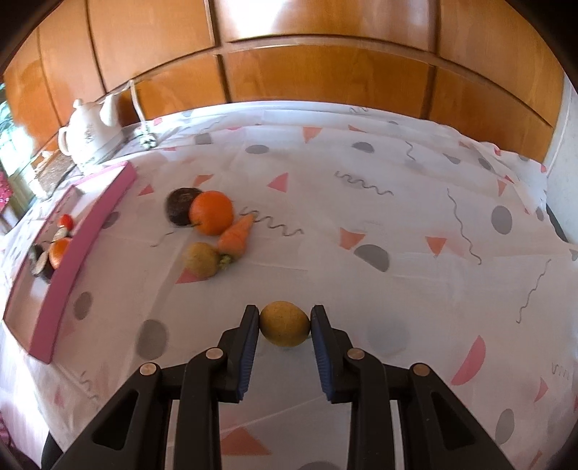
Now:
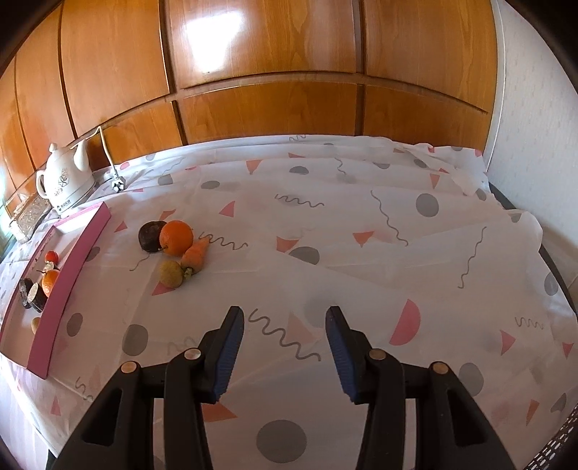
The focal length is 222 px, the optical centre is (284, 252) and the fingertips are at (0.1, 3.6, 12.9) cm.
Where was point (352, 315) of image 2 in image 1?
[417, 343]
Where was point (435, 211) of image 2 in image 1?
[508, 228]
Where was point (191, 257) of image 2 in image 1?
[231, 242]
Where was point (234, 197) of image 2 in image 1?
[286, 168]
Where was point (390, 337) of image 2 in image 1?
[453, 376]
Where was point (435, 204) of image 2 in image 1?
[509, 220]
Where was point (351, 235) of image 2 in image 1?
[424, 239]
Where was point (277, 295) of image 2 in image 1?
[336, 306]
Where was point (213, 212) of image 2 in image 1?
[260, 183]
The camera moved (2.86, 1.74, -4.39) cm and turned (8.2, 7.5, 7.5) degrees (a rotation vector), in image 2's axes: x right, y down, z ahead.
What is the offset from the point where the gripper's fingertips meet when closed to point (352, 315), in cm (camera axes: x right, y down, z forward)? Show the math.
In image 1: (417, 343)
Lens distortion: too large to triangulate
Depth by eye ≈ 16.3 cm
Right of the camera ≈ 5.3 cm
Down from the camera ≈ 4.9 cm
From the fingertips = (right, down, depth) − fingertips = (5.3, 4.9, 16.3) − (0.1, 3.6, 12.9) = (5.2, 1.3, 3.4) cm
Between the fingers? no
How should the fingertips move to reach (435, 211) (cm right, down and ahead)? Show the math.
In image 1: (508, 228)
Lens distortion: too large to triangulate
Depth by eye ≈ 21.5 cm
Right of the camera ≈ 17.8 cm
Down from the camera ≈ -4.8 cm
From the fingertips = (right, down, depth) − fingertips = (17.8, -4.8, 21.5) − (0.1, 3.6, 12.9) = (17.7, -8.4, 8.6) cm
Between the fingers? no
